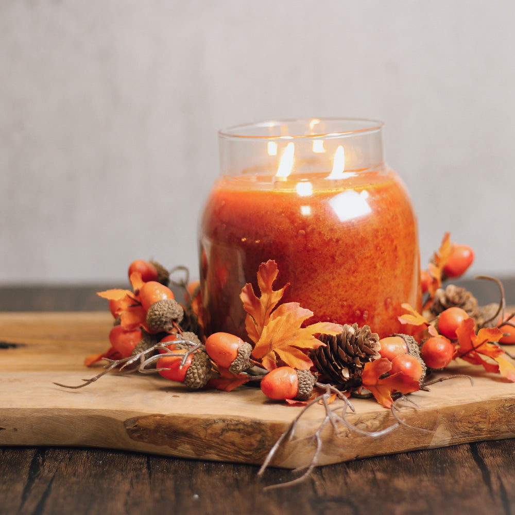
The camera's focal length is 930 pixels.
[request] Find the distance between the orange acorn @ (288, 383) and the camera. Roughly is fine.
[reply] 48cm.
[request] quick q: the glass jar rim farther from cam than the clear glass jar?
[reply] Yes.
[request] What's the distance from my viewpoint to the pine cone @ (346, 354)? Roughly is fine.
[reply] 49cm.
[request] Distance of the acorn @ (188, 370) from the lens? Roughly is fine.
[reply] 50cm.
[request] Report the point-to-point distance between the surface at (338, 286) and the surface at (399, 400). Roughly is fine.
[reply] 7cm.
